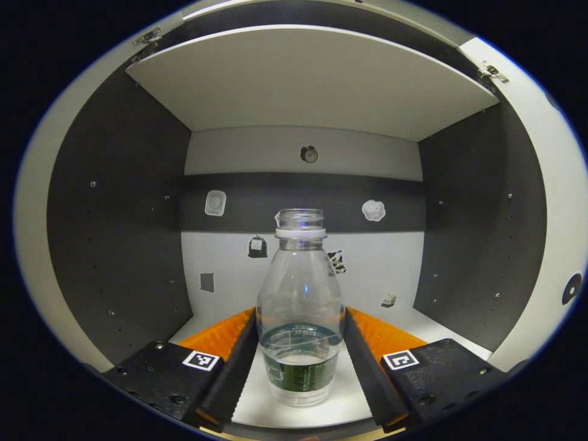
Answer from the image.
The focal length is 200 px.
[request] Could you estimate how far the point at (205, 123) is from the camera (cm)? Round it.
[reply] 29 centimeters.
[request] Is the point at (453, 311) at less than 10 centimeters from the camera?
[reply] No.
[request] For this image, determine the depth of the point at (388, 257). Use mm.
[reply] 338 millimeters.
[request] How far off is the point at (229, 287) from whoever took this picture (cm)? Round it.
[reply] 31 centimeters.
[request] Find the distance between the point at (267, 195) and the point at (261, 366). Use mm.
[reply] 304 millimeters.
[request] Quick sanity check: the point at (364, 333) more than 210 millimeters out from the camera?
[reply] No.
